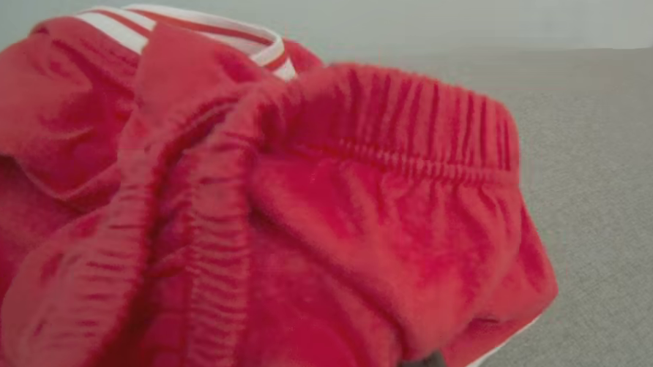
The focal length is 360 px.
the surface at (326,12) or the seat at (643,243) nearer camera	seat at (643,243)
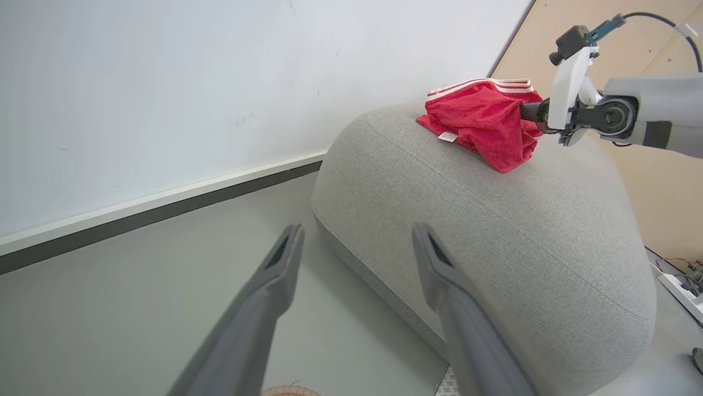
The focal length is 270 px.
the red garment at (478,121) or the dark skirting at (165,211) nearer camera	red garment
